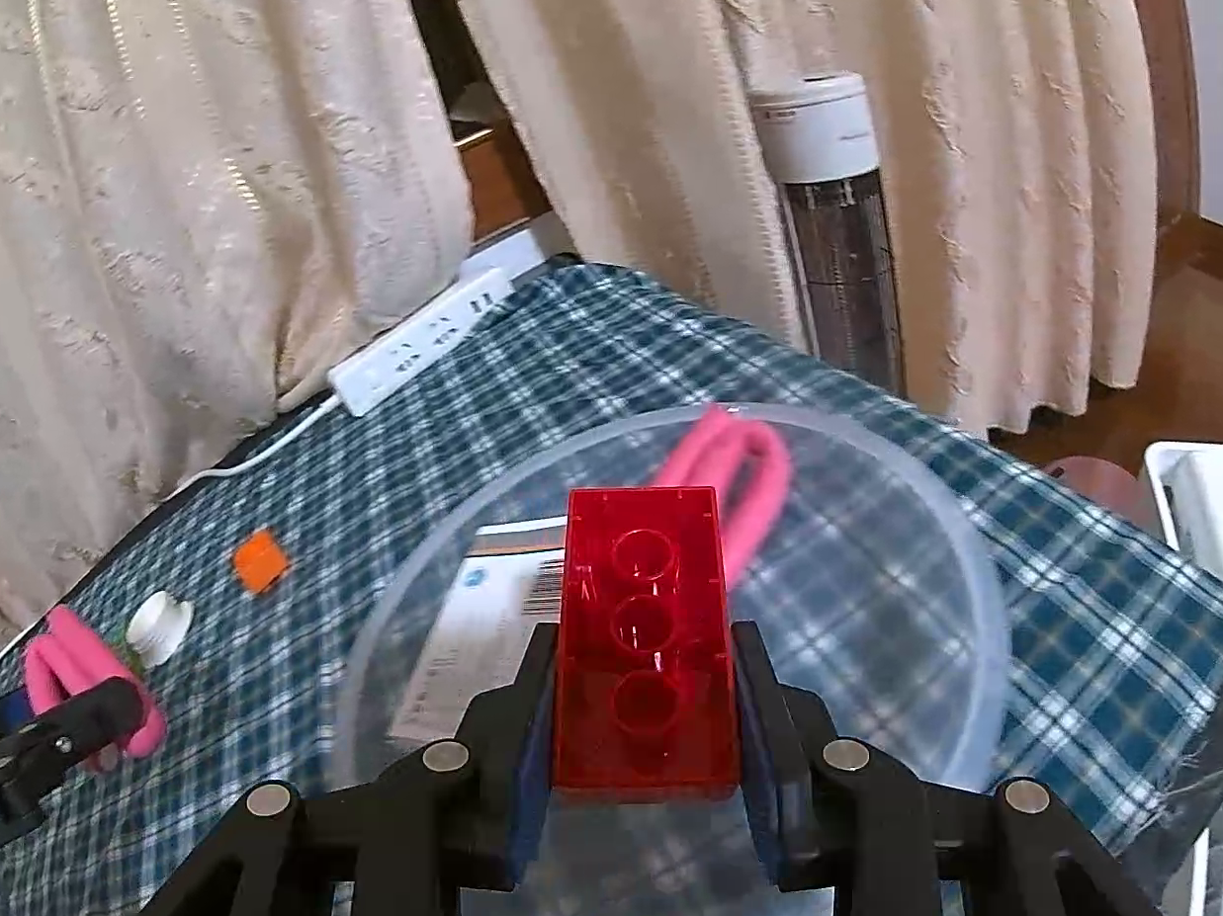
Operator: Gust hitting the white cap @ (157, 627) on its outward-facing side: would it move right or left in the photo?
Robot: right
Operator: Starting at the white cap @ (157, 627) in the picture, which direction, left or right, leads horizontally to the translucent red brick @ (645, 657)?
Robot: right
